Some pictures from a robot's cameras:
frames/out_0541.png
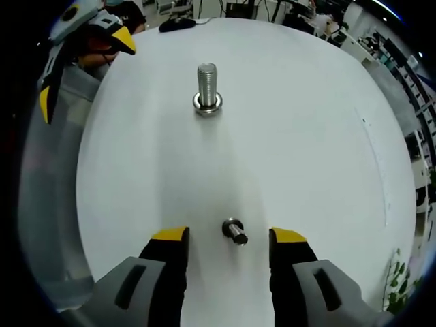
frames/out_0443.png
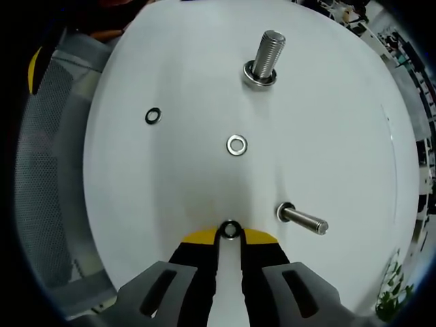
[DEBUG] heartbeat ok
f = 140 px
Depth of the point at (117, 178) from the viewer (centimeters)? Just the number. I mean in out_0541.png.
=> 14.4
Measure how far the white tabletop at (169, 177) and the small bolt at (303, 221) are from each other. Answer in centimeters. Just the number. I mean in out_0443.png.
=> 11.3
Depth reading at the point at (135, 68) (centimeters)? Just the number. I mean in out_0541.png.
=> 20.1
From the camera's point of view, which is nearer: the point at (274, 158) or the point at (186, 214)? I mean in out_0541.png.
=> point at (186, 214)
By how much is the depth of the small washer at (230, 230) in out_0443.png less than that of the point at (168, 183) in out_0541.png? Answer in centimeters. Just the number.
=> 2.8
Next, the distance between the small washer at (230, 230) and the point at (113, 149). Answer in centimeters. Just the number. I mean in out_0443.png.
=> 14.7
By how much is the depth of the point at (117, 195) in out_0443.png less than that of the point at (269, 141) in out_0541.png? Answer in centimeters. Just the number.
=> 4.8
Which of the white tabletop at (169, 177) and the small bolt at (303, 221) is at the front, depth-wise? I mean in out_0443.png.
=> small bolt
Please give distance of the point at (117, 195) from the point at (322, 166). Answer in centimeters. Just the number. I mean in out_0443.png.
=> 21.8
